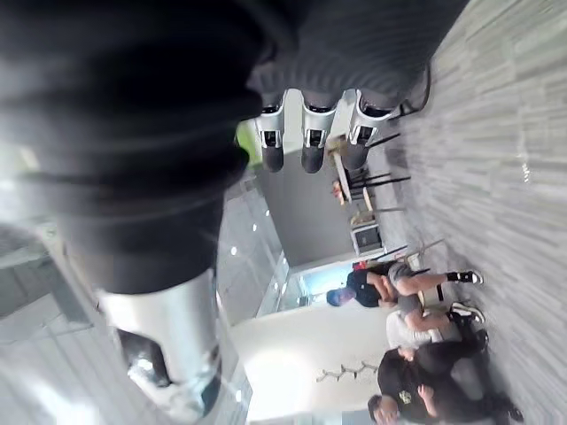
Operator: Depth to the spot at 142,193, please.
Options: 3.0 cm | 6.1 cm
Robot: 6.1 cm
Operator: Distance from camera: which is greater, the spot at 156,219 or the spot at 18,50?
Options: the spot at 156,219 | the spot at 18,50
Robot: the spot at 156,219
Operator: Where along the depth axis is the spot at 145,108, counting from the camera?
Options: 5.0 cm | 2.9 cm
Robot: 5.0 cm
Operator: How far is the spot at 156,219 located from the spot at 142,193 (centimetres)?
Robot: 0.9 cm
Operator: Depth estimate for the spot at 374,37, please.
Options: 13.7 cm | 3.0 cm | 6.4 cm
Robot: 6.4 cm
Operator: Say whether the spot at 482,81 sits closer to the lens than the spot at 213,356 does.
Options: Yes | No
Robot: No
